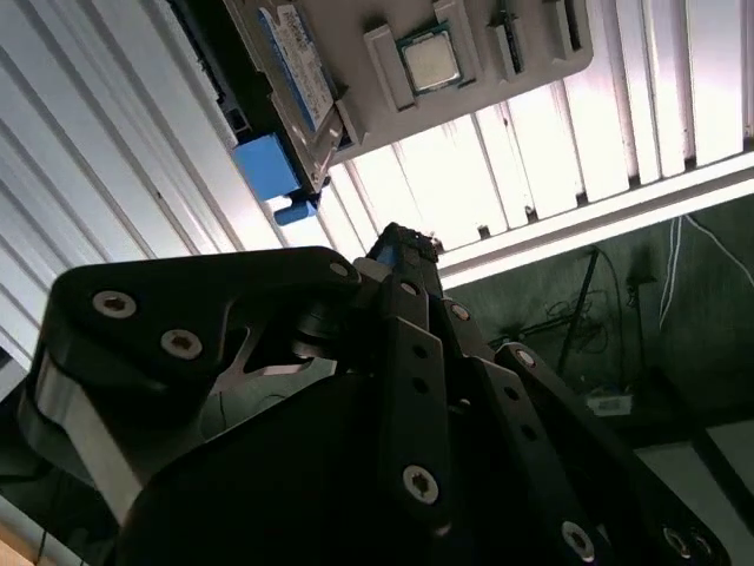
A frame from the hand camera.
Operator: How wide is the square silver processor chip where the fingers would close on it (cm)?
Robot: 3.2 centimetres.
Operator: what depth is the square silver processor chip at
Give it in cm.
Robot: 30.4 centimetres.
